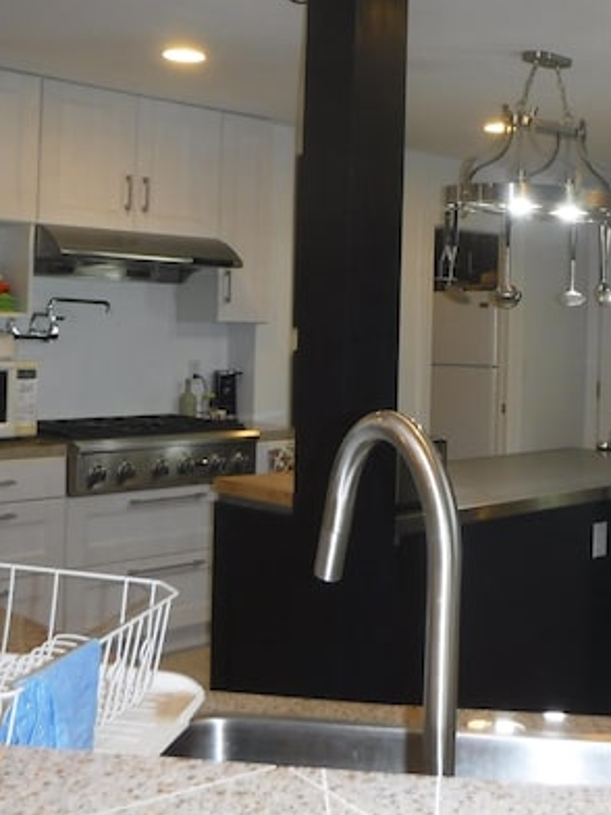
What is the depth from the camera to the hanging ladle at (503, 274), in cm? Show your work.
Edges: (506, 214), (506, 309)
Actual size across the view ≈ 30.8 cm
Apparent size = 309 − 214 = 95 px
Focal length ≈ 1040 px
Depth = focal length × actual size ÷ apparent size = 1040 × 30.8 ÷ 95 = 337.2 cm
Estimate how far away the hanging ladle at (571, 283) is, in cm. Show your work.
Edges: (574, 224), (573, 307)
Actual size across the view ≈ 26.3 cm
Apparent size = √((574 − 573)² + (307 − 224)²) = 83 px
Depth = focal length × actual size ÷ apparent size = 1040 × 26.3 ÷ 83 = 329.5 cm
